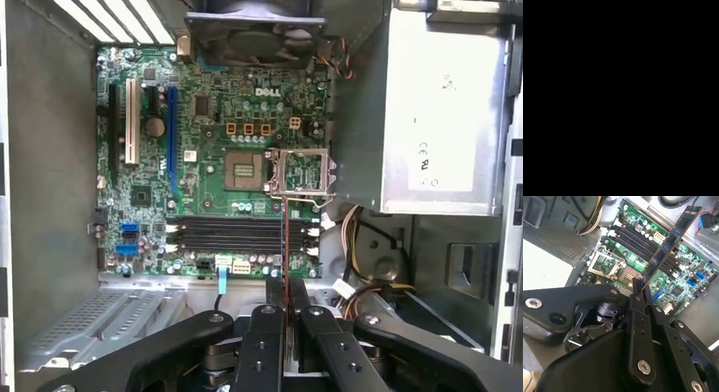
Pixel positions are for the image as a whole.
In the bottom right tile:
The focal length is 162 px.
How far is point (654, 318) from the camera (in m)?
0.110
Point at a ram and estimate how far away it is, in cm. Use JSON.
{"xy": [669, 244], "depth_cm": 13.9}
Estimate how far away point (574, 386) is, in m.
0.052
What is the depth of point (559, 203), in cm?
29.7
